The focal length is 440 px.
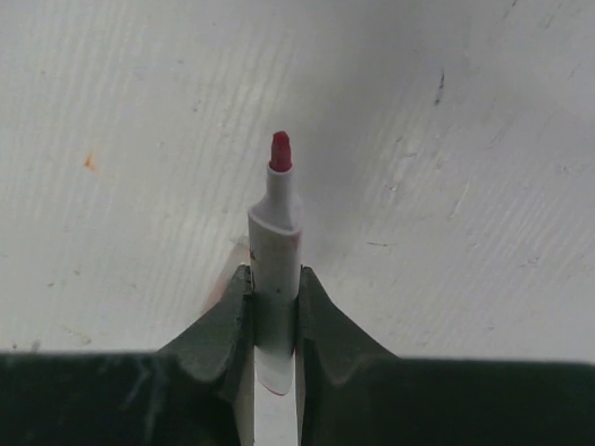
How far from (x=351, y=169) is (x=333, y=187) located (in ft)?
0.035

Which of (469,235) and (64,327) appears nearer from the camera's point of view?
(469,235)

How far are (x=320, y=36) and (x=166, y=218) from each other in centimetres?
10.1

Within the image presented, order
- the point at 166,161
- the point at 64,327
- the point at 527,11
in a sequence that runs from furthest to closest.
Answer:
the point at 64,327 → the point at 166,161 → the point at 527,11

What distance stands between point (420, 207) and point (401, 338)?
66mm

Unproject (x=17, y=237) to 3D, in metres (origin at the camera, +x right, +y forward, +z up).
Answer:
(-0.134, 0.206, -0.007)

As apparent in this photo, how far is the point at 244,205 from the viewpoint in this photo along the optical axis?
193mm

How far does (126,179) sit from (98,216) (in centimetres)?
2.4

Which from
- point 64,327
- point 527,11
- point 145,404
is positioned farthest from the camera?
point 64,327

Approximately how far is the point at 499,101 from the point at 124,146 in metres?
0.154

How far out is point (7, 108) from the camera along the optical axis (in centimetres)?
18.4

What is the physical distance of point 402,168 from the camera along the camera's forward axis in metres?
0.183

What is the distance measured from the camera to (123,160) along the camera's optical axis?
19.0cm

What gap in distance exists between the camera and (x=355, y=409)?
1.85 inches

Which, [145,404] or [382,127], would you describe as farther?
[382,127]

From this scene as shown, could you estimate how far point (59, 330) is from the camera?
0.733 ft

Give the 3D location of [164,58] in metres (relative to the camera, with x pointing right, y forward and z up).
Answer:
(-0.053, 0.174, 0.066)

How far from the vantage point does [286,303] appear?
4.50 inches

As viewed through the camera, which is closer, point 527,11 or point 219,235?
point 527,11

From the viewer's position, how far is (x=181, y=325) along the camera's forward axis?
217 mm

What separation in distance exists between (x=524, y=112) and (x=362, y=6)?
2.93 inches

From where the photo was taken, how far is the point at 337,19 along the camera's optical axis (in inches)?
6.51

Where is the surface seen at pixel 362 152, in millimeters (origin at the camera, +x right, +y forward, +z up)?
(27, 182, 29)
